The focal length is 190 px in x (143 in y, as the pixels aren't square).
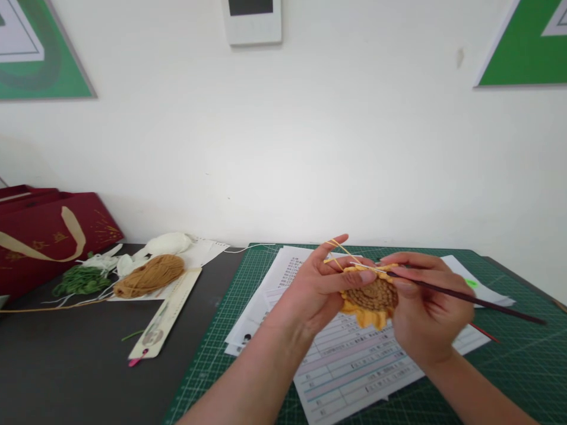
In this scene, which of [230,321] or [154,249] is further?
[154,249]

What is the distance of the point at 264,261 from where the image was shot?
46.4 centimetres

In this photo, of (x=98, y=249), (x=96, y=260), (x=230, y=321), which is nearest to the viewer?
(x=230, y=321)

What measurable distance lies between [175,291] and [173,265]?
2.73 inches

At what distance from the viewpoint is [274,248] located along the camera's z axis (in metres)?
0.520

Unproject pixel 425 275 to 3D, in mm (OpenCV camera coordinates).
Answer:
(128, 76, 172)

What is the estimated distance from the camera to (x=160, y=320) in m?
0.322

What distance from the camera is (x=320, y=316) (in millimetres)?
204

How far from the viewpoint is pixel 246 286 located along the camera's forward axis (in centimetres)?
39.2

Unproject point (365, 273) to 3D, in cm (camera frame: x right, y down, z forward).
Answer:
(8.8, 8.8, 20.6)

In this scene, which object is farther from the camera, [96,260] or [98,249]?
[98,249]

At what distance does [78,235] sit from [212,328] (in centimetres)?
45.1

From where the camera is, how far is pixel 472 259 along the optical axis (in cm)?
47.1

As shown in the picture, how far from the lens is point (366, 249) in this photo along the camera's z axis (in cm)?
51.5

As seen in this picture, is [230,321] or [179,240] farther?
[179,240]

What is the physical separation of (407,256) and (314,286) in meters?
0.105

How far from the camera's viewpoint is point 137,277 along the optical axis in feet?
1.155

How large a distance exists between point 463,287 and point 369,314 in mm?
104

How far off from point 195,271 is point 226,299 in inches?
4.89

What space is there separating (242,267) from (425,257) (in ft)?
1.208

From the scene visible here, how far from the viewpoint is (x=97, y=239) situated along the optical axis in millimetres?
508

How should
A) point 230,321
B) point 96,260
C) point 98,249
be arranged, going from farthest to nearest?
point 98,249
point 96,260
point 230,321

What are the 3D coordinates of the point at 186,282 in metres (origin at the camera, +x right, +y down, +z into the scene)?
(-0.203, 0.194, 0.399)
